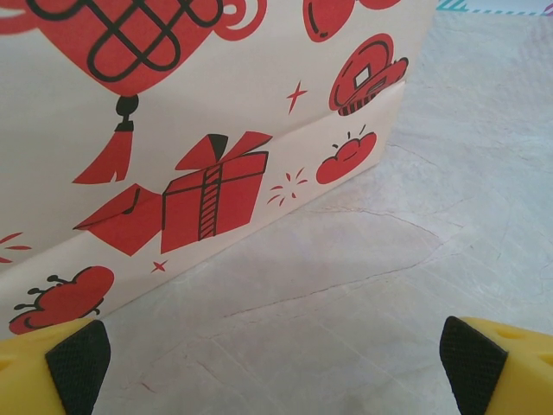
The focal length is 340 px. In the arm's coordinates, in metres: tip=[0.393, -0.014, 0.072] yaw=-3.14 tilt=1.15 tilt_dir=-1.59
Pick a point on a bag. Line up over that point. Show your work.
Bag: pixel (174, 130)
Where the gripper would land: (267, 384)
Gap right in the picture ≈ -0.031 m
Gap up in the picture ≈ 0.048 m
Picture right, in the arm's axes = (cos(yaw), sin(yaw)) = (cos(-3.14), sin(-3.14)) = (-1.000, -0.002)
Picture up, in the arm's axes = (-sin(yaw), cos(yaw)) = (0.002, -1.000)
Move = gap right × picture right + gap up × picture up = -0.031 × (-1.000, -0.002) + 0.048 × (0.002, -1.000) = (0.031, -0.048) m
Target = tip + move = (0.393, -0.014) + (0.031, -0.048) = (0.424, -0.062) m
Length of the move = √(0.031² + (-0.048)²) = 0.057 m
Lined up before moving (within 0.02 m)? 0.057 ≥ 0.02, so no
